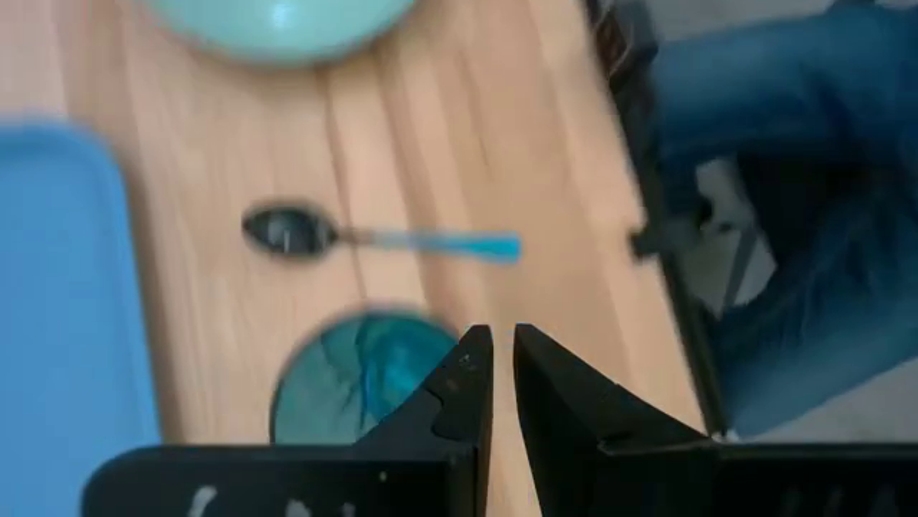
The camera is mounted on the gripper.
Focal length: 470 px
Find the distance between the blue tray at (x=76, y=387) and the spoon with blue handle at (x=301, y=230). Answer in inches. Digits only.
7.5
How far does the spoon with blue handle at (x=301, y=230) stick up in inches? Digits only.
0.9
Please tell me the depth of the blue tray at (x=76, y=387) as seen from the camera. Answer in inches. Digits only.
12.8
